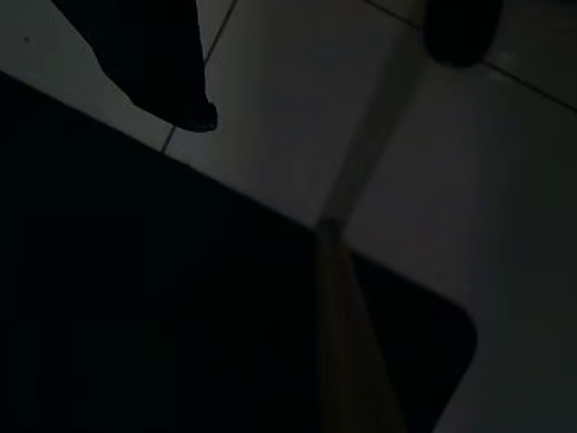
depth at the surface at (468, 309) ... 67.3 cm.
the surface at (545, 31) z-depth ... 61.5 cm.
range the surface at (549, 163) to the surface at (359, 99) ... 19.9 cm.
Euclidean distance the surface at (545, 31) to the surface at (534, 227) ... 19.4 cm.
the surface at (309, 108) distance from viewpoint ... 67.0 cm.
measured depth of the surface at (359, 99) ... 65.9 cm.
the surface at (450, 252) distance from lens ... 66.7 cm.
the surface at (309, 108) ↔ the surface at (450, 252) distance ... 20.5 cm.
